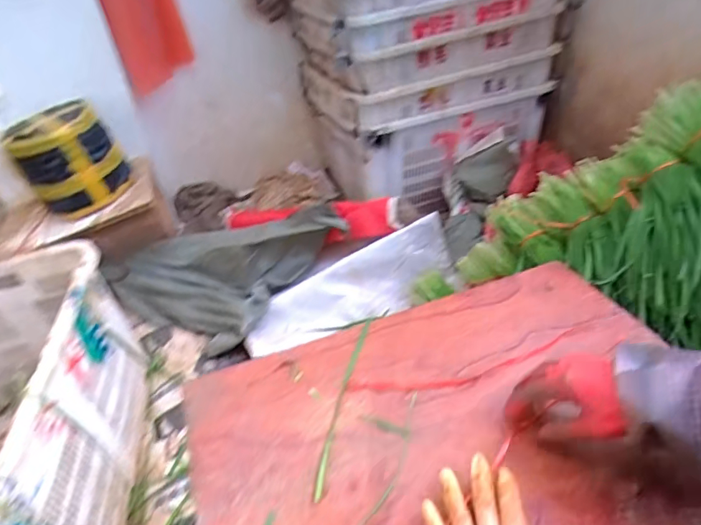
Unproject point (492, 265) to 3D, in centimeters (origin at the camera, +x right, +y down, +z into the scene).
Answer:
(32.8, 0.8, 109.9)

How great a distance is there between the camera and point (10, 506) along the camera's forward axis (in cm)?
57.4

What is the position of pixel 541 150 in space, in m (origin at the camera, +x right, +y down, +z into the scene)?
(0.576, -0.338, 1.425)

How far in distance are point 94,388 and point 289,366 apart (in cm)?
44.7

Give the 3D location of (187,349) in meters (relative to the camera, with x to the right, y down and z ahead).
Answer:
(-0.400, 0.214, 1.172)

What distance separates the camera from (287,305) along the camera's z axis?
1221mm

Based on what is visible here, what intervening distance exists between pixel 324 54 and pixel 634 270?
1.14 m

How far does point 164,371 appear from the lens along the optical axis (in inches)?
44.25

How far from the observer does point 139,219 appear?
1.27 m

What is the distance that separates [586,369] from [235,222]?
131.7 centimetres

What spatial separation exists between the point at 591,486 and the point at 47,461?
70.7 centimetres

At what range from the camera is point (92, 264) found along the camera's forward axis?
36.64 inches

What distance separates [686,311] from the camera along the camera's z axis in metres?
0.69

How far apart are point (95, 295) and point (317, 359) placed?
538mm

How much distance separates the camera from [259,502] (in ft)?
1.58

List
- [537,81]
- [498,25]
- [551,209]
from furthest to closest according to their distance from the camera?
[537,81] → [498,25] → [551,209]

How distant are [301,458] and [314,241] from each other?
32.64 inches

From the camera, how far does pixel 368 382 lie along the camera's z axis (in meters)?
0.60

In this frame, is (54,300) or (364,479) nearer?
(364,479)

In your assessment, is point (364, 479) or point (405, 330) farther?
point (405, 330)

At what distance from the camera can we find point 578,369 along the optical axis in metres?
0.47

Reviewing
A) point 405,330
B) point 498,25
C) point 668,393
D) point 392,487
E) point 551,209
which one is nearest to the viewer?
point 668,393

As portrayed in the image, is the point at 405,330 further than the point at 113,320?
No
